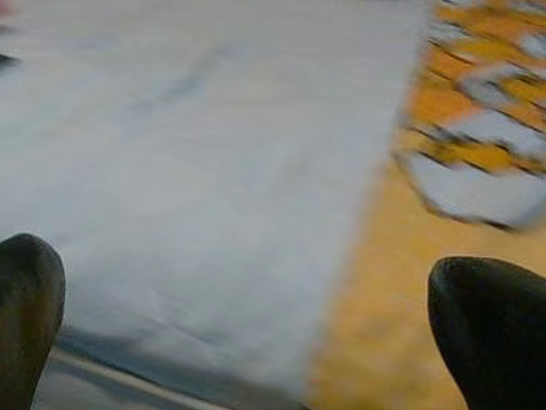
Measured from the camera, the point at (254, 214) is 46 centimetres away.
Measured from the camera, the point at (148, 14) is 95 centimetres away.
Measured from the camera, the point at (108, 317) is 39 centimetres away.
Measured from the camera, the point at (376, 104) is 67 centimetres away.
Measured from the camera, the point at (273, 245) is 43 centimetres away.
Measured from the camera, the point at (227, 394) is 38 centimetres away.
